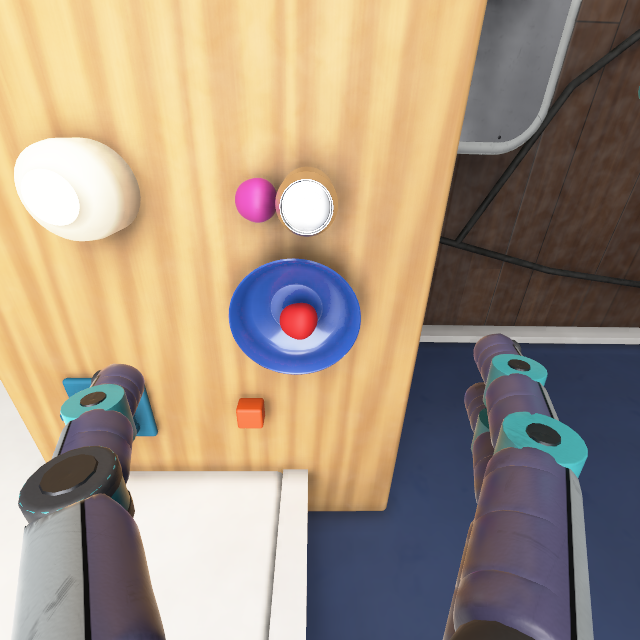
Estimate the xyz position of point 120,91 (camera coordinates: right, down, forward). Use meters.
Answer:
(-0.221, -0.253, 0.369)

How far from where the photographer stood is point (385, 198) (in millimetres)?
430

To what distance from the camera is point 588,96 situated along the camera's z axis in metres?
1.058

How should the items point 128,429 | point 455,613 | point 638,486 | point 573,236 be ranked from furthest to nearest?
point 573,236, point 638,486, point 128,429, point 455,613

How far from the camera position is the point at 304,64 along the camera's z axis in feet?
1.185

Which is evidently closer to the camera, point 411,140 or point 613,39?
point 411,140

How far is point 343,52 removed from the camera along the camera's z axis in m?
0.357

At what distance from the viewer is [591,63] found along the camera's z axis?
1017 mm

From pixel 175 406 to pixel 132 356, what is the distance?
11.7 cm

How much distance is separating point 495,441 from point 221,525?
64.0cm

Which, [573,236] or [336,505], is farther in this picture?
[573,236]

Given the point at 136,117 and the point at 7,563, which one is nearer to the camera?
the point at 136,117

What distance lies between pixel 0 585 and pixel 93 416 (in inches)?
27.29

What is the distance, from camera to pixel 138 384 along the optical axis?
4.33 inches

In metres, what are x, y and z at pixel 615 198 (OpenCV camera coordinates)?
(1.070, -0.440, 1.210)

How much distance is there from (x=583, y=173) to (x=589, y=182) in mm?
44

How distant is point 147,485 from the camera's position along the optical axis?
0.645 meters

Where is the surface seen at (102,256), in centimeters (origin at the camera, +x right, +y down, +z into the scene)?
(-29.8, -8.7, 45.8)

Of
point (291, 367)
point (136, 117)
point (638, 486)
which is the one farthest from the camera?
point (638, 486)

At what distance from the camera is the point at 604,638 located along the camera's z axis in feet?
1.883

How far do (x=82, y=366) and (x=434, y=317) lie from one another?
1250mm

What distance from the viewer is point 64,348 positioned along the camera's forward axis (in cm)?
52.8

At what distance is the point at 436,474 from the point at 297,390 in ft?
1.661
